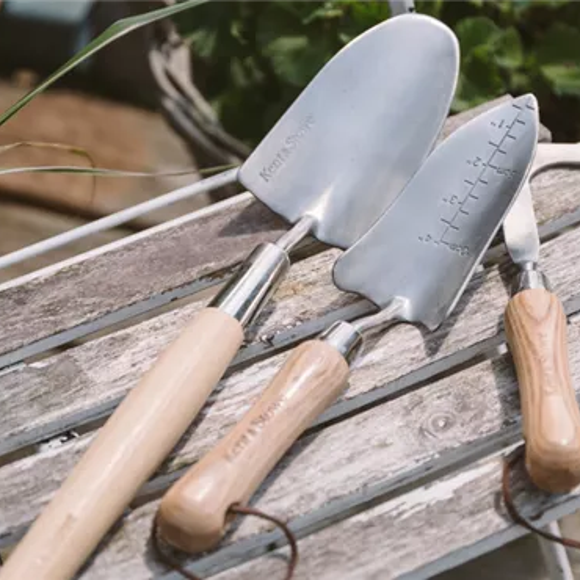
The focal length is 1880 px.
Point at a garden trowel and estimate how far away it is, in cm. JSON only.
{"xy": [386, 276], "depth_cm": 100.5}
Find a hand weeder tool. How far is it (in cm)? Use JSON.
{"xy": [547, 337], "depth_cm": 95.1}
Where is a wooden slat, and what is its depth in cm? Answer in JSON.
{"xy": [478, 428], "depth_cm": 96.0}
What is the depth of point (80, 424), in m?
0.975
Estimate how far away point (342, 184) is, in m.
1.039
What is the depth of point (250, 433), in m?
0.902
